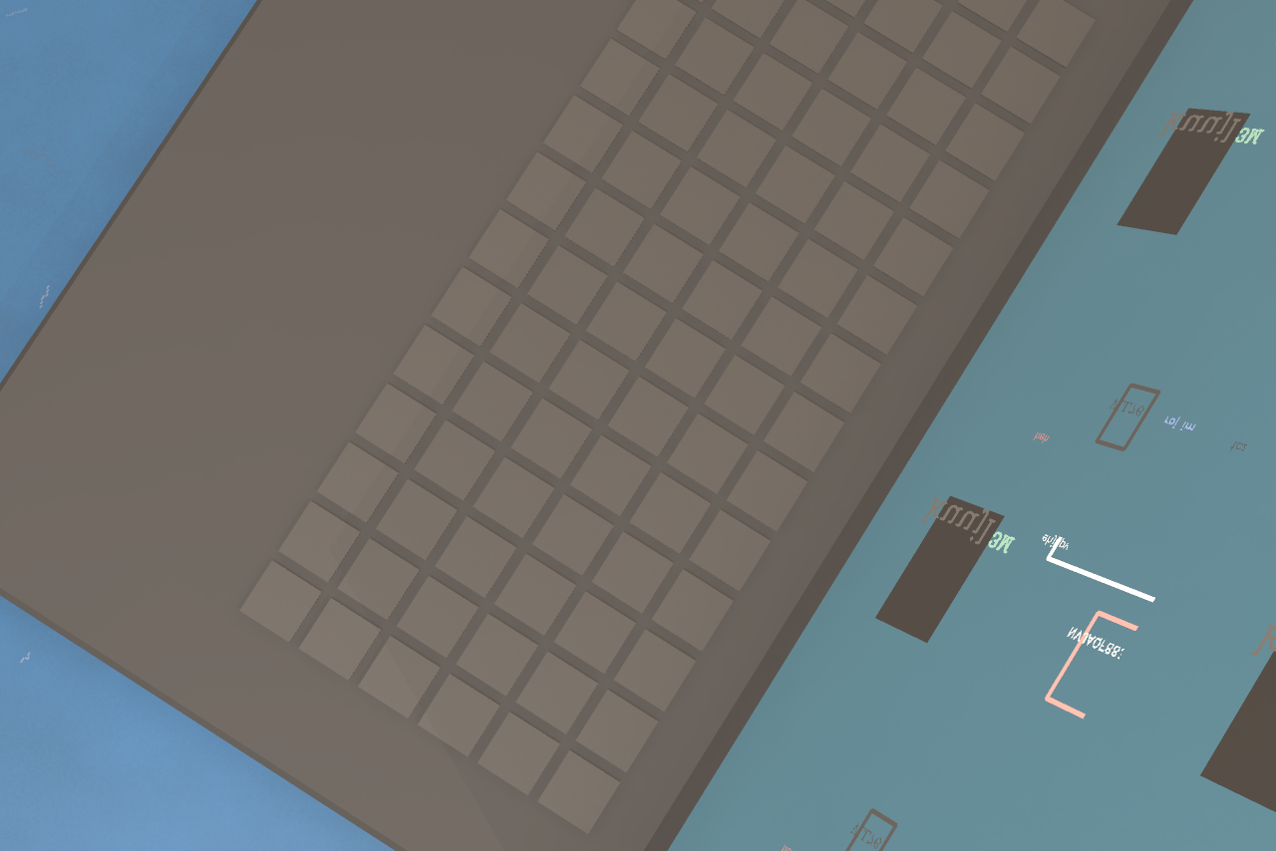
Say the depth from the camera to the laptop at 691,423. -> 57.7 cm or so.
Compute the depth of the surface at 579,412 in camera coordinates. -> Estimated at 57.7 cm.
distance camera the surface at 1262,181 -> I'd say 52.1 cm.
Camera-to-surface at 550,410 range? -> I'd estimate 57.7 cm.
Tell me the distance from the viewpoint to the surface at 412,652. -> 56.9 cm from the camera.
